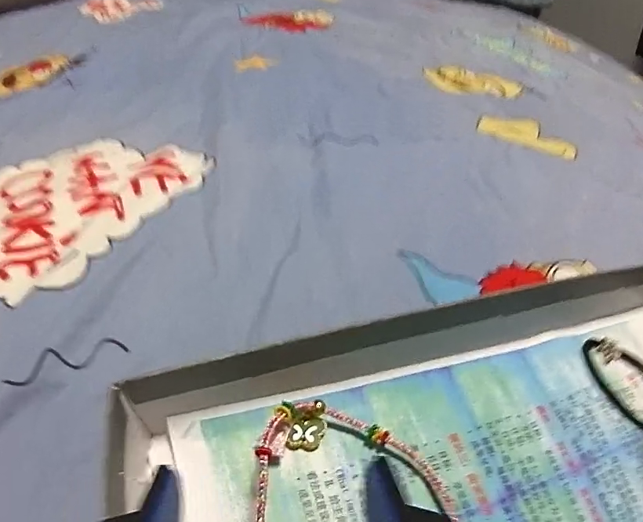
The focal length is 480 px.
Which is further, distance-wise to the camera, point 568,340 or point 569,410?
point 568,340

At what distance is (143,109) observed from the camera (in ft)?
1.215

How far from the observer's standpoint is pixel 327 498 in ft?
0.500

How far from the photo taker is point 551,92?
1.773 ft

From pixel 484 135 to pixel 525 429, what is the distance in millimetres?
283

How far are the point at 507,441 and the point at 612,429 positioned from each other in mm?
58

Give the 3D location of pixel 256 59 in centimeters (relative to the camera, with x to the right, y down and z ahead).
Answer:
(-6.3, -21.9, 48.5)

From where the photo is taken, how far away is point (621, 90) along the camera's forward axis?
66.5cm

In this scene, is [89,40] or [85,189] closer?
[85,189]

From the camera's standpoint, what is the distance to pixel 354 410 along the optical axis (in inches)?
7.03

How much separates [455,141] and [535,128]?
0.405 feet

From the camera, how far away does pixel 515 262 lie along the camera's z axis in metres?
0.266

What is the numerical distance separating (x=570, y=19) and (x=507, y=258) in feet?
6.750

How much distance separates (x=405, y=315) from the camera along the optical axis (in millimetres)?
176

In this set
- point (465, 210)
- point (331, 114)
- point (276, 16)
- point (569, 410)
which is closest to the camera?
point (569, 410)

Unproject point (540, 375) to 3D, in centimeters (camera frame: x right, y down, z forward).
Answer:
(10.1, 4.7, 20.0)

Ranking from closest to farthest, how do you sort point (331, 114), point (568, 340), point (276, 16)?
point (568, 340) → point (331, 114) → point (276, 16)

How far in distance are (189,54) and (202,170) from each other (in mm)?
264

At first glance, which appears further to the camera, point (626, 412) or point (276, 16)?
point (276, 16)

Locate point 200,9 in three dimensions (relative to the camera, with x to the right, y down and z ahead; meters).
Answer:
(-0.172, -0.397, 0.661)

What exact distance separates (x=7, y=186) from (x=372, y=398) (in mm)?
269

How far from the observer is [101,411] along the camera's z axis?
16.7 centimetres

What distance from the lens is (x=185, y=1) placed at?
70.7cm
